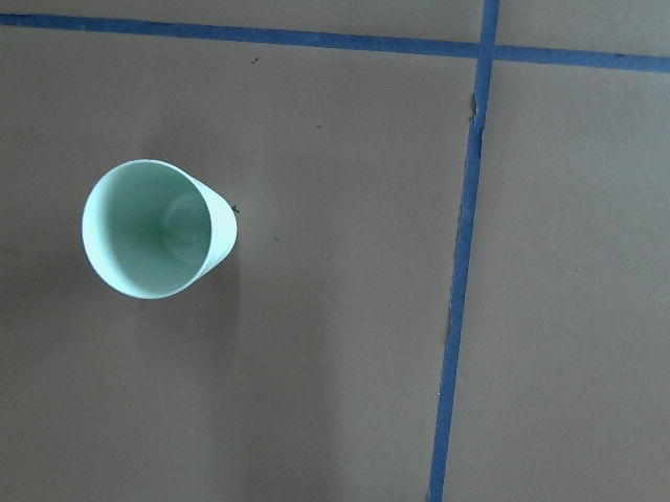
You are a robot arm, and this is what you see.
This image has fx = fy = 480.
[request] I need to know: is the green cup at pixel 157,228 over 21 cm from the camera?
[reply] Yep
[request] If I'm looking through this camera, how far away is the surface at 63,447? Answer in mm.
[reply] 368 mm
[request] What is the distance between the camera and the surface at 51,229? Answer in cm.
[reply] 35.8 cm
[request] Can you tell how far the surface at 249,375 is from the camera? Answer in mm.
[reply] 355 mm
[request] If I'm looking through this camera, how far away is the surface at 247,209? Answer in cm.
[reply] 34.8 cm
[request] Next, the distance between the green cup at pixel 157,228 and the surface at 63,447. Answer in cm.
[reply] 18.6 cm
